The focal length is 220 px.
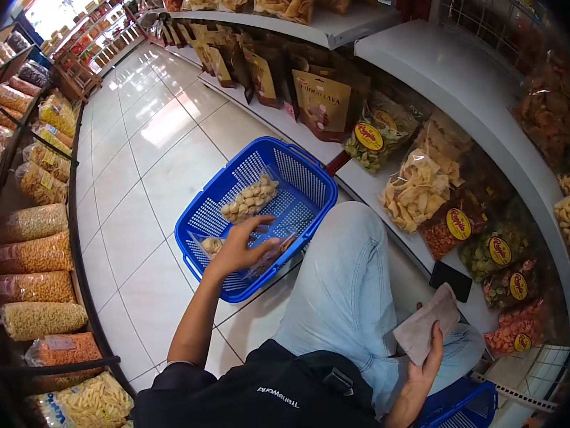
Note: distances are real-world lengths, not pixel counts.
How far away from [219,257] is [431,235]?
0.538m

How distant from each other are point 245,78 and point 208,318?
80.0 cm

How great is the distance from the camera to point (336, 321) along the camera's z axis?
42.6 centimetres

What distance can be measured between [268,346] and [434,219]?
554mm

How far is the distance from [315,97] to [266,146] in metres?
0.203

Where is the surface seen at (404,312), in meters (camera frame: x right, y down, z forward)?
(0.374, 0.306, 0.557)

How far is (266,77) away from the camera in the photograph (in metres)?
0.626

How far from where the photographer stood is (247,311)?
2.186 ft

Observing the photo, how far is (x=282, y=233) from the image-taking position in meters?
0.723

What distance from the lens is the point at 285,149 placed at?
1.852 feet

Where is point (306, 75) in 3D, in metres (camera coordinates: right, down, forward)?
(0.060, -0.376, 0.511)

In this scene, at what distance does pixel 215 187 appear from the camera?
0.593 metres

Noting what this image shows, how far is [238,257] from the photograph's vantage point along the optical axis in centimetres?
42.8

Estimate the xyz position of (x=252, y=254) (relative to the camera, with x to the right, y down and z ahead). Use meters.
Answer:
(-0.067, 0.083, 0.443)

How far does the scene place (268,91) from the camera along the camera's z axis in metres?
0.681

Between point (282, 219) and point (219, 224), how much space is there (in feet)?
0.680

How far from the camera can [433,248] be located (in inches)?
19.72
